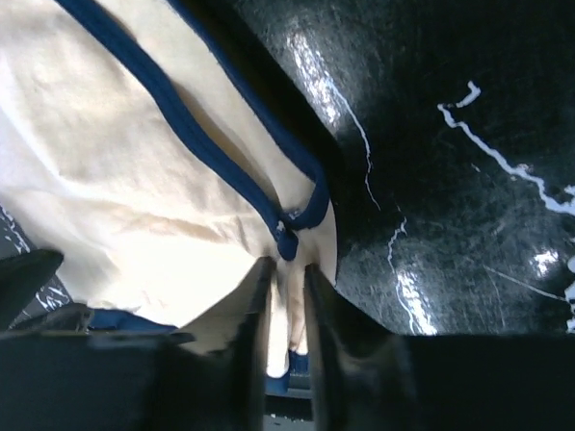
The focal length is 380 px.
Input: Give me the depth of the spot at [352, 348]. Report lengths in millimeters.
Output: 69 millimeters
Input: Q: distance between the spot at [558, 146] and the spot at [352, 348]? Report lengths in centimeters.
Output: 7.4 centimeters
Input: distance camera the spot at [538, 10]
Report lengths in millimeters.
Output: 80 millimeters
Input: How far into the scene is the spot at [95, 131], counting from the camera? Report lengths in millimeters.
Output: 140 millimeters
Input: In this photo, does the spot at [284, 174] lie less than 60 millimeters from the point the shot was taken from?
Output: No
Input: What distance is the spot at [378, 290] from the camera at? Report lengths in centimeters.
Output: 14.5 centimeters
